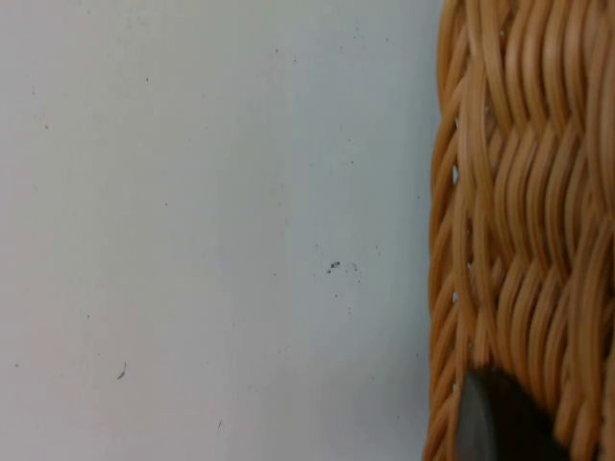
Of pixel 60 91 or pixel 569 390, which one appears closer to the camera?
pixel 569 390

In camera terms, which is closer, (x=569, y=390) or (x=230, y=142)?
(x=569, y=390)

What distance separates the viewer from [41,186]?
18.3 centimetres

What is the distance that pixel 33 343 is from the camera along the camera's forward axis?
0.186 metres

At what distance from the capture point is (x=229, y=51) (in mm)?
219

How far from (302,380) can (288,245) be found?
60mm

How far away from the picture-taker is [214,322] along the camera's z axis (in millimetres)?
226

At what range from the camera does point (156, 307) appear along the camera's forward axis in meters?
0.211

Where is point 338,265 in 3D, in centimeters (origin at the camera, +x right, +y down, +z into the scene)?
(1.2, 1.1, 26.3)

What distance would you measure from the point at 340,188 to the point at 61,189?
0.117 m

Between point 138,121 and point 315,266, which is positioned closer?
point 138,121

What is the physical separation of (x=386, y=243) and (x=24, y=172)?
16.0 centimetres

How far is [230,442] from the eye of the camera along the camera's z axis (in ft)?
0.774

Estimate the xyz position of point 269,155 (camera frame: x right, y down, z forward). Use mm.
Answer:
(-17, -34, 234)

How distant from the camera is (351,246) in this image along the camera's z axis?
10.48 inches

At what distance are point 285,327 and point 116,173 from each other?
0.095 meters

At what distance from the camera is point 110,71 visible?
7.60 inches
